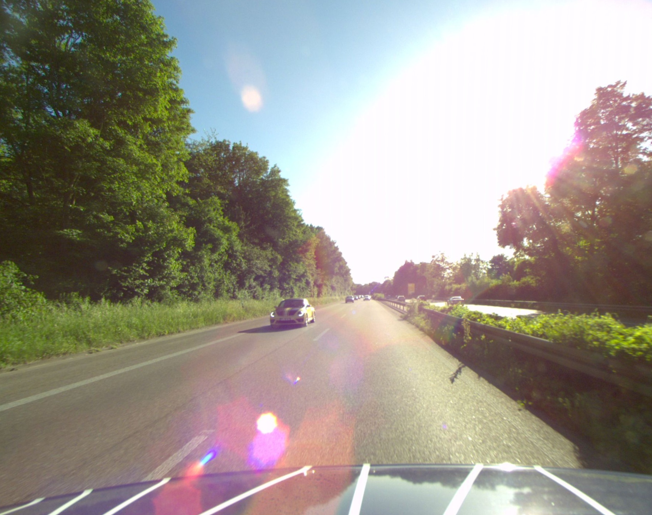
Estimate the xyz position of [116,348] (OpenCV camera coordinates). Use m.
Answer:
(-7.00, 3.17, 12.06)

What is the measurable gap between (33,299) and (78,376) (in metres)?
7.44

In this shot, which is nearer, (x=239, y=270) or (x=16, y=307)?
(x=16, y=307)

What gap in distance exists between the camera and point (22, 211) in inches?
966

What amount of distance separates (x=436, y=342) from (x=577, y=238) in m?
32.2

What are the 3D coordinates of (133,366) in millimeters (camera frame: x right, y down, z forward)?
(-4908, 2878, 9062)

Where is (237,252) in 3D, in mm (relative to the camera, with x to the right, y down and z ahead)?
(-8037, -297, 32857)

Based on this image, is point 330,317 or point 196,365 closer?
point 196,365

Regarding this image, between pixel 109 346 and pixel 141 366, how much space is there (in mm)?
3866

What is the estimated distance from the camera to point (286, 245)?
45.1m

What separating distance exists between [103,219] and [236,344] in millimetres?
13577

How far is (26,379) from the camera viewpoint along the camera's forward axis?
8.14 m

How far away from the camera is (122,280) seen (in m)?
21.0

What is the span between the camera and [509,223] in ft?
101

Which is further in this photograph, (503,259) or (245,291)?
(503,259)

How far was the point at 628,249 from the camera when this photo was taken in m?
19.3

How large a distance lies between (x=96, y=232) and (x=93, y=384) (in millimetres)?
18956

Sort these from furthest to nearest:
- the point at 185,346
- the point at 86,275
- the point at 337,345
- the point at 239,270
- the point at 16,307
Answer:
the point at 239,270 → the point at 86,275 → the point at 16,307 → the point at 185,346 → the point at 337,345

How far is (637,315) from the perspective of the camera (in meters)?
17.7

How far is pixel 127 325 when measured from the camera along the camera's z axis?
1342 centimetres

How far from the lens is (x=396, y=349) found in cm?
958

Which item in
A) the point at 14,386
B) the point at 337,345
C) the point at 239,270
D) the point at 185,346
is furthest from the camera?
the point at 239,270

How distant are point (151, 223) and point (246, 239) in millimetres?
12950
